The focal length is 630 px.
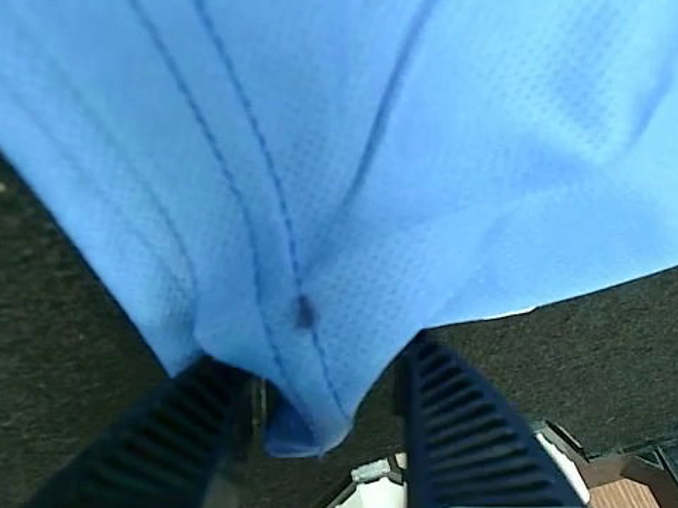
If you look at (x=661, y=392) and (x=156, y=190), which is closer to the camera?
(x=156, y=190)

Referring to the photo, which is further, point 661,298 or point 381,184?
point 661,298

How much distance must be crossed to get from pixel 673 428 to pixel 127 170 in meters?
0.257

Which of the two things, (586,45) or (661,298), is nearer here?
(586,45)

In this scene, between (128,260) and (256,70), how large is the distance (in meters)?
0.038

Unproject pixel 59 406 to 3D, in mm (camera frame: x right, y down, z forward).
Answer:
(-61, 33, 140)

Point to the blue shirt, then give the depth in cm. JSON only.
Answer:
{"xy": [390, 129], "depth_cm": 10.4}

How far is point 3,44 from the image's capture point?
8.2 centimetres

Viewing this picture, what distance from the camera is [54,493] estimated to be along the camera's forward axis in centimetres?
8.3

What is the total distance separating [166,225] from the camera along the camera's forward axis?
0.341 feet

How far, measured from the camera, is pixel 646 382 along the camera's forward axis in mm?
221

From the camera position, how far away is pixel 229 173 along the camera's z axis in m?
0.101

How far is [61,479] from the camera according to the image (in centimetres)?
8.5

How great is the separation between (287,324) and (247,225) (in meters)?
0.020

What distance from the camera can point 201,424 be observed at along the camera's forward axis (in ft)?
0.331

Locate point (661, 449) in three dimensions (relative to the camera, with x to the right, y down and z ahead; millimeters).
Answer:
(144, 87, 281)

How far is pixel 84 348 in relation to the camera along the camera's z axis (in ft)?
0.423
